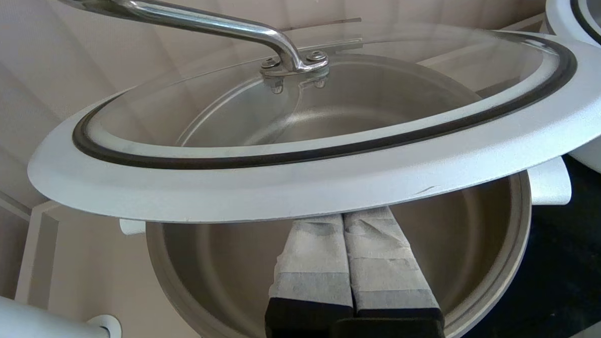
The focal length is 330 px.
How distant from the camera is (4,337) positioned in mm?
251

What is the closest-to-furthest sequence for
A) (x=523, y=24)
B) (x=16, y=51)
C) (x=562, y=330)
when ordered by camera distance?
1. (x=562, y=330)
2. (x=16, y=51)
3. (x=523, y=24)

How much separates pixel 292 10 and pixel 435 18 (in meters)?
0.227

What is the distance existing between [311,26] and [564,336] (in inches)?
17.12

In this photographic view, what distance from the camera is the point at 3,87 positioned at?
36.3 centimetres

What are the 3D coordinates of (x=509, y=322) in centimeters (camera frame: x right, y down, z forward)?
(19.2, 14.1, 29.1)

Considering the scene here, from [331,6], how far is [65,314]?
48.8cm

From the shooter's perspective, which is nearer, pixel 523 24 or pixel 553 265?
pixel 553 265

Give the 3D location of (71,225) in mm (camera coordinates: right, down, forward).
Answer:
(-308, 76, 444)

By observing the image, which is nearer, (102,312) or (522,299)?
(522,299)

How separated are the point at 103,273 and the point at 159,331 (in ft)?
0.370

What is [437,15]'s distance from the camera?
1.605 ft

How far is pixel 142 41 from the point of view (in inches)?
15.16

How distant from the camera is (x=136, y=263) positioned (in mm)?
392

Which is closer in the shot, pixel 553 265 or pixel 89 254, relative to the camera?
pixel 553 265

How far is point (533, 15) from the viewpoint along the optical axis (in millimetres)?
549

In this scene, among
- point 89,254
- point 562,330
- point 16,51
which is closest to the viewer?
point 562,330

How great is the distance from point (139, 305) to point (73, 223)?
0.174m

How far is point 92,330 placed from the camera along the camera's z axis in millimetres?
332

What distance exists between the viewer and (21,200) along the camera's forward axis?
1.505ft

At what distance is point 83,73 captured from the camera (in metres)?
0.383

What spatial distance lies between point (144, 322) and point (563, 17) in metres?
0.558

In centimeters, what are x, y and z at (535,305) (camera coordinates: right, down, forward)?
(22.1, 12.8, 29.6)
